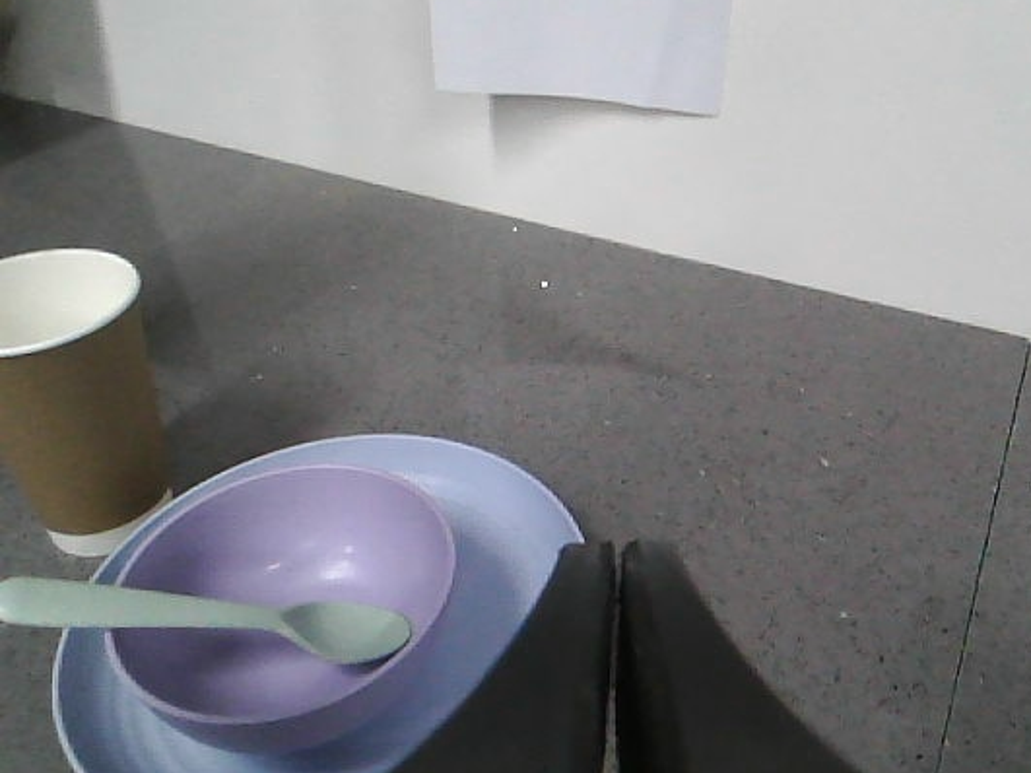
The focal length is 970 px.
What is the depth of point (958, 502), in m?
0.513
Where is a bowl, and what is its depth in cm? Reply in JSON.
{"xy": [278, 538], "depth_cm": 43.4}
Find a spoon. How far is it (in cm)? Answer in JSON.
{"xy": [342, 632], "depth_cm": 40.5}
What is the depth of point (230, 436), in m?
0.544
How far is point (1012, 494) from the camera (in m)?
0.520
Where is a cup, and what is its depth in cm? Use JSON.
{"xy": [80, 412], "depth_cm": 41.9}
